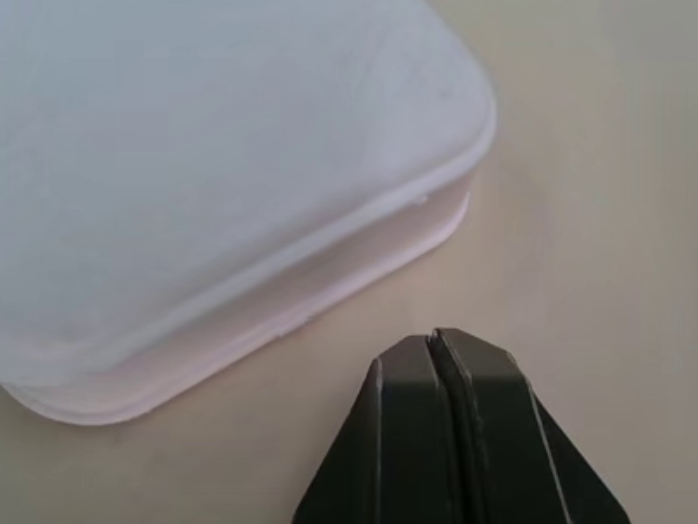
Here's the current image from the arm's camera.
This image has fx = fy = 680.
Please report the distance between the lens and the point at [266, 393].

10.0 cm

The point at [410, 16] vs the point at [45, 234], which is nearer the lens?

the point at [45, 234]

Compare the depth of the point at [406, 282] and the point at [163, 286]. Which is farther?

the point at [406, 282]

